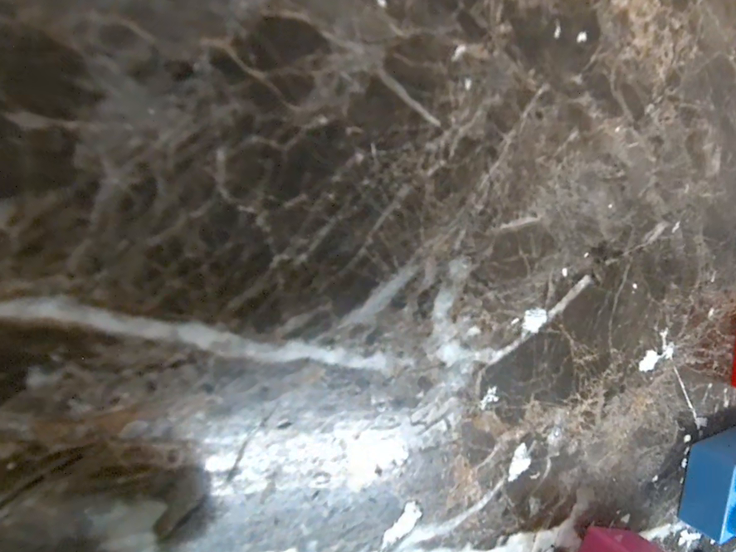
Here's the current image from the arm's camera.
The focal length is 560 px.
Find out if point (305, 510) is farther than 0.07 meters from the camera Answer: yes
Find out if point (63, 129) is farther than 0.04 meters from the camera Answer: yes
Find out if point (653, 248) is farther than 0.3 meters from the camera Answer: no
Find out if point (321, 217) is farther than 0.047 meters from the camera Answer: yes
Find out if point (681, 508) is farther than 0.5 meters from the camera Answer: no
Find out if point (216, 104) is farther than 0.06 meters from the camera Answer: yes
